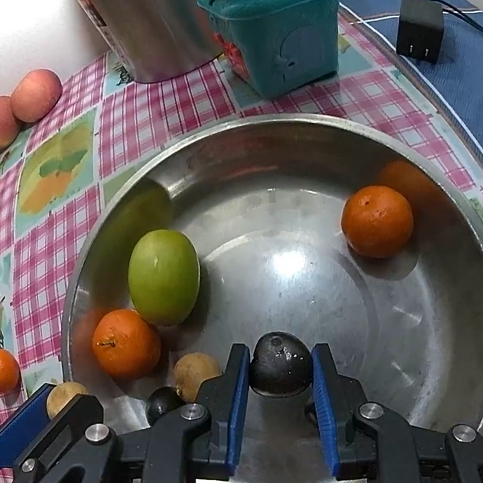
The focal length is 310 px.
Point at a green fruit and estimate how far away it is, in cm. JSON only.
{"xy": [164, 266], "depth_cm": 14.5}
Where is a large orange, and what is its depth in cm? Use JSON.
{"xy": [378, 218], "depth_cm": 13.8}
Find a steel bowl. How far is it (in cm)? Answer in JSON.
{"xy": [417, 323], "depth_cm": 14.7}
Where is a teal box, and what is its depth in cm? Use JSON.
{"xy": [273, 26], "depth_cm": 14.3}
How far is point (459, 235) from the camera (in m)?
0.131
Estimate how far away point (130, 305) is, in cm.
17.7
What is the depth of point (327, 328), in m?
0.158
